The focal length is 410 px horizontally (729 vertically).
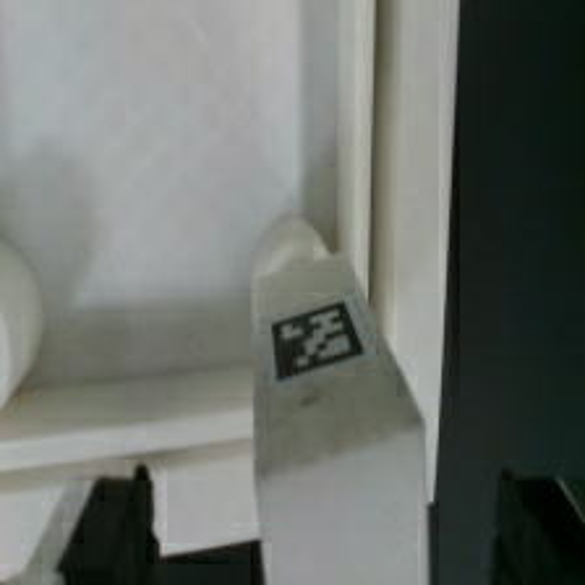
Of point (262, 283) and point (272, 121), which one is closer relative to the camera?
point (262, 283)

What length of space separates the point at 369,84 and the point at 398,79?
0.033ft

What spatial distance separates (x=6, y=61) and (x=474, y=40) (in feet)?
0.59

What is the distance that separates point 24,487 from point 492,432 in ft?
0.65

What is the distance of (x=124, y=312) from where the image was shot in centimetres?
16.6

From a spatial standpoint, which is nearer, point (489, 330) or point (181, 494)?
point (181, 494)

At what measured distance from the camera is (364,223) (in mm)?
151

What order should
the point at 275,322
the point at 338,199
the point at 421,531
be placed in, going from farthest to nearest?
the point at 338,199
the point at 275,322
the point at 421,531

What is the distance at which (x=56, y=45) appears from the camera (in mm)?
150

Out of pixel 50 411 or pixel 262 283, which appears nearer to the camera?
pixel 262 283

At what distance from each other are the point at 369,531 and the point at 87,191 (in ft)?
0.44

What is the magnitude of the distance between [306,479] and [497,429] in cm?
16.1

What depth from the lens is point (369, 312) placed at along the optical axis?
10.2cm

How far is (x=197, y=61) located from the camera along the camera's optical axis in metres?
0.16

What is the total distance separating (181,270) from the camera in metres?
0.17

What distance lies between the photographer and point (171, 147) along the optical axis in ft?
0.53

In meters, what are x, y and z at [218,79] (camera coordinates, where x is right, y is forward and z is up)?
(-0.030, 0.160, 0.045)

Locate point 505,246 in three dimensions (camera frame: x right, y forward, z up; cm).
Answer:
(9.4, 18.6, 1.0)

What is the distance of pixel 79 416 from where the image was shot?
5.96 inches

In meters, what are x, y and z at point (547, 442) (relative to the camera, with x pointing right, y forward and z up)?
(0.123, 0.204, -0.043)

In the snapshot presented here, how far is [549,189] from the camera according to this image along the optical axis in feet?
0.60

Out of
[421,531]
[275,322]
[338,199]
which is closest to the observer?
[421,531]

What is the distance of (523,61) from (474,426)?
0.310ft
